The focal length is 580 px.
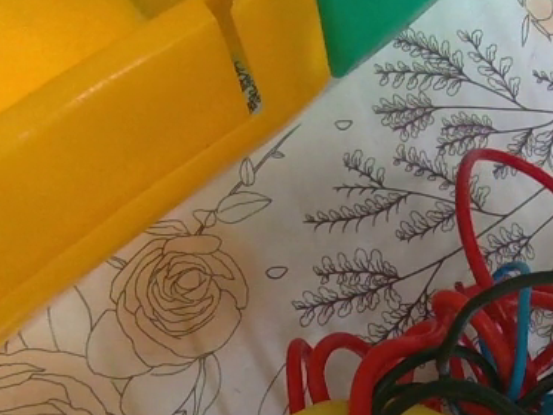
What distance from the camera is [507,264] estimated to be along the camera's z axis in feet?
0.44

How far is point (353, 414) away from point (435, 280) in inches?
2.51

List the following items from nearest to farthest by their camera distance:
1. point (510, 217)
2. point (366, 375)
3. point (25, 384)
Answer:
point (366, 375)
point (25, 384)
point (510, 217)

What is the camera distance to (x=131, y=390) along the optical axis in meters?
0.12

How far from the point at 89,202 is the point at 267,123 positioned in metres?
0.03

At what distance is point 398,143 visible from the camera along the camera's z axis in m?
0.14

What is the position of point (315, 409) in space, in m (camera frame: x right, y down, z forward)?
(0.006, 0.031, 0.087)

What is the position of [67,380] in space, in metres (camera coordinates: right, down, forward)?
(-0.040, 0.033, 0.116)

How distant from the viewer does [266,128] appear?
0.10m

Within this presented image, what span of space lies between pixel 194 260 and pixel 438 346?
58mm

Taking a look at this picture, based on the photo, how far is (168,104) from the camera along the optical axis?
0.283 feet

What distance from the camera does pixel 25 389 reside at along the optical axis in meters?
0.11

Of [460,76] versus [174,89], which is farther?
[460,76]

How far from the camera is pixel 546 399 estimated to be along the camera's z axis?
9.5 centimetres

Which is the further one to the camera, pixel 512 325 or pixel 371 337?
pixel 371 337

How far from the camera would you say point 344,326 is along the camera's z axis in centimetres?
12.7

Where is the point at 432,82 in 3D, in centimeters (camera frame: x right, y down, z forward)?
(3.9, -3.1, 14.1)

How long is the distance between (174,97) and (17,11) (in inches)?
2.16

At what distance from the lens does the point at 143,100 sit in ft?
0.28

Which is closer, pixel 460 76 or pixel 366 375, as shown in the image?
pixel 366 375

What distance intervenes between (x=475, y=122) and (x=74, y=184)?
9.9 cm

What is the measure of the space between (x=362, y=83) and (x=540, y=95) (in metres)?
0.05

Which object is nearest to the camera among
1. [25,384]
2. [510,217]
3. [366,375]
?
[366,375]
